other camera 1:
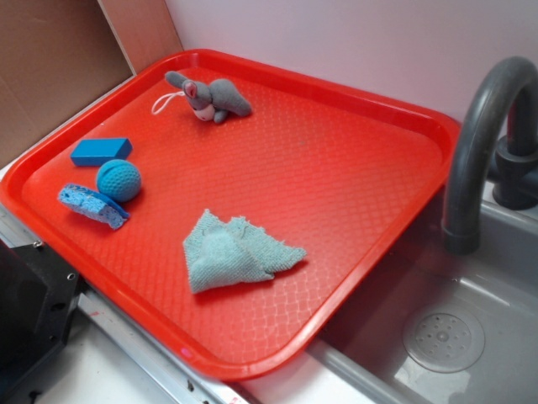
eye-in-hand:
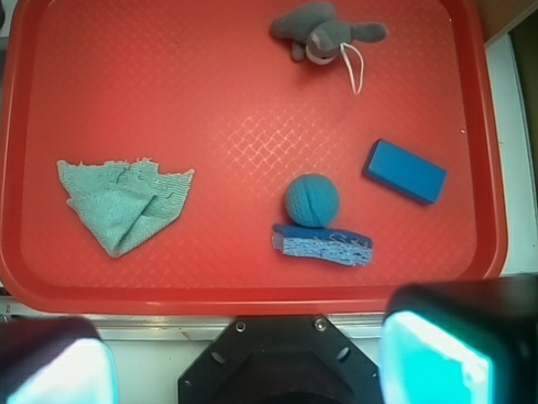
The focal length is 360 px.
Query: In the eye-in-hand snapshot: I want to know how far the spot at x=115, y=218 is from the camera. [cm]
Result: Maybe 27.2 cm.
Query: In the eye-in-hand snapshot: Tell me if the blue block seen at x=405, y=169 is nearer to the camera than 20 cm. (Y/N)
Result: N
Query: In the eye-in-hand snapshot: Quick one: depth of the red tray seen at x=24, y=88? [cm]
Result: Approximately 29.3 cm.
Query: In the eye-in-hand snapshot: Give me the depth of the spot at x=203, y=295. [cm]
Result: The camera is 28.6 cm from the spot at x=203, y=295.
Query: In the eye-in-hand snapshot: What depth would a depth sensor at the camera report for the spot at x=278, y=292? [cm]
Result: The spot at x=278, y=292 sits about 29.0 cm away.
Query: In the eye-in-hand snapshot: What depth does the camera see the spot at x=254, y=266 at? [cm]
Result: 29.6 cm from the camera.
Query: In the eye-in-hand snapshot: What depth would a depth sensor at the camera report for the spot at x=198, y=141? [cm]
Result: About 30.1 cm from the camera.
